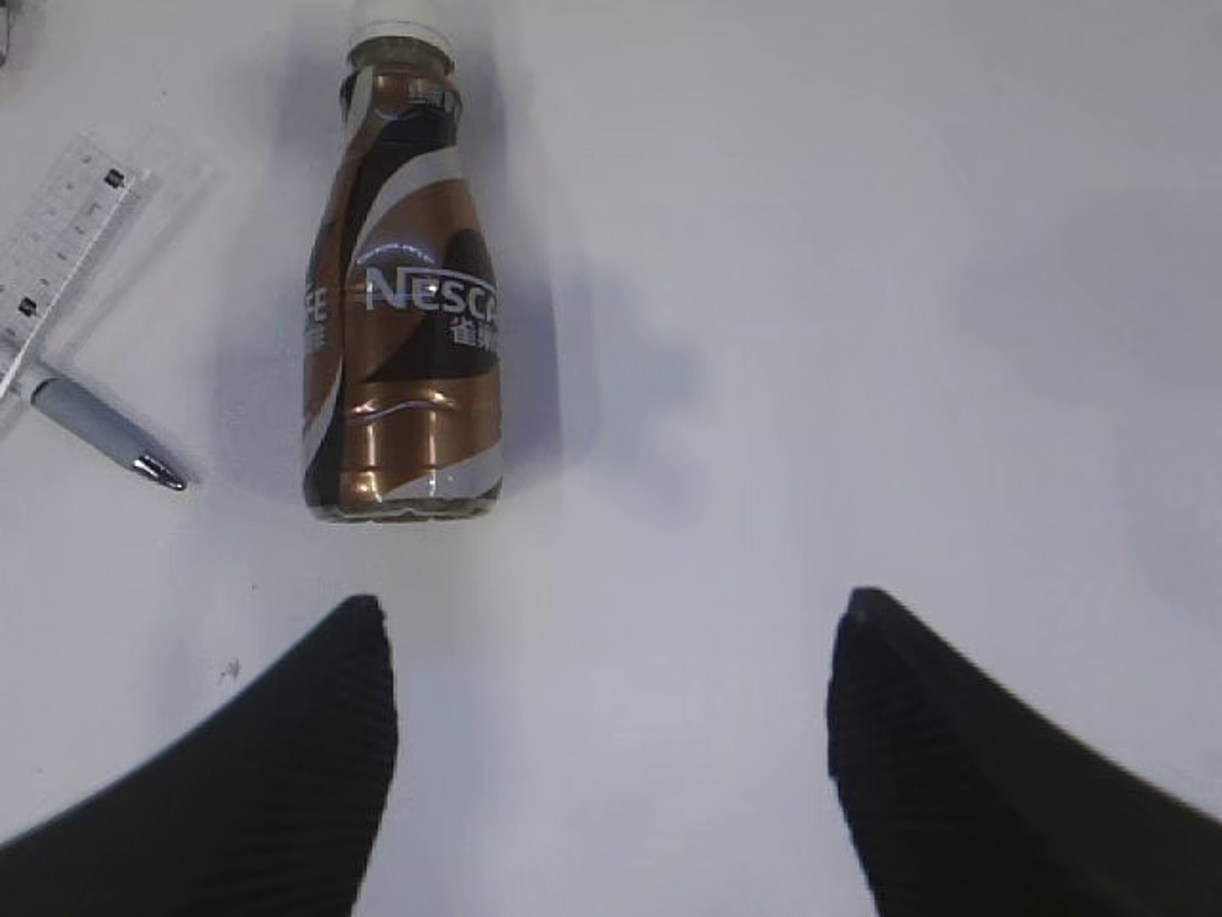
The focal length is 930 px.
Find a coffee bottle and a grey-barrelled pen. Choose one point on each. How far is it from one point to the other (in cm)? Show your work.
Coffee bottle: at (401, 297), depth ≈ 26.2 cm
Grey-barrelled pen: at (58, 396), depth ≈ 30.5 cm
Offset across the image ≈ 12.3 cm
Depth offset = 30.5 - 26.2 = 4.3 cm
Distance = √(offset across the image² + depth offset²) = √(12.3² + 4.3²) = 13.0 cm
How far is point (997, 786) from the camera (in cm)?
7.5
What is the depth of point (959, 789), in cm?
8.1
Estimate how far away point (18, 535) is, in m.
0.31
